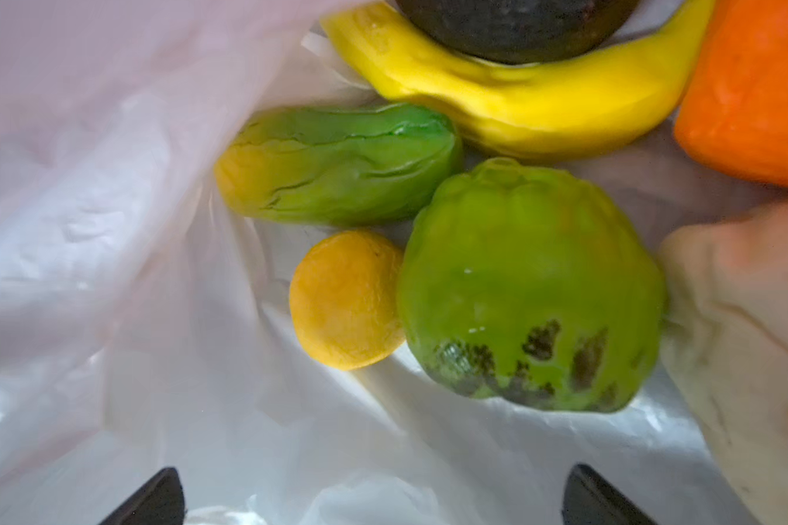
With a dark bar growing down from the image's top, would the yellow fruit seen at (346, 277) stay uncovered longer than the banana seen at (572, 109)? yes
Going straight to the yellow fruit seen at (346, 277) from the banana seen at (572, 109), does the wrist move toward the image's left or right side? left
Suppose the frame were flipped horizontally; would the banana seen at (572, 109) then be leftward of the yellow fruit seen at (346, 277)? yes
